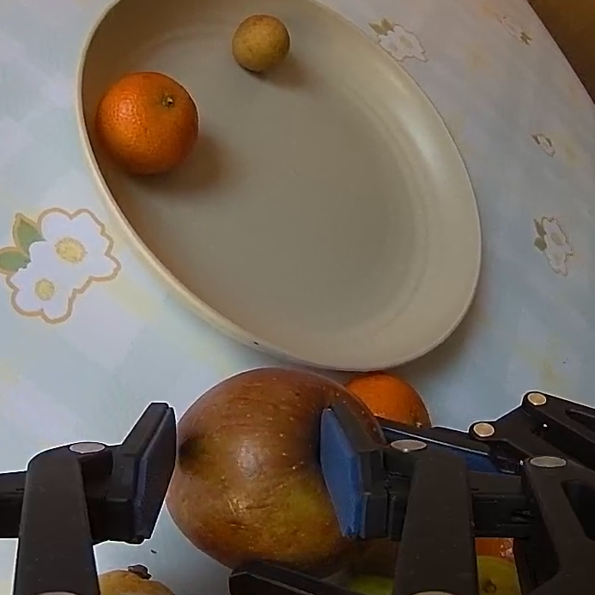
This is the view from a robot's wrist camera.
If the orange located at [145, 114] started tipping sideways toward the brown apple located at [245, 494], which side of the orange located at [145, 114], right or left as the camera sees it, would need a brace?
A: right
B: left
A
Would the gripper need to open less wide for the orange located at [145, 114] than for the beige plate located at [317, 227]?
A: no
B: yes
B
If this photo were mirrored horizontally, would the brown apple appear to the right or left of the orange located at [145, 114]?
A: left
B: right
A
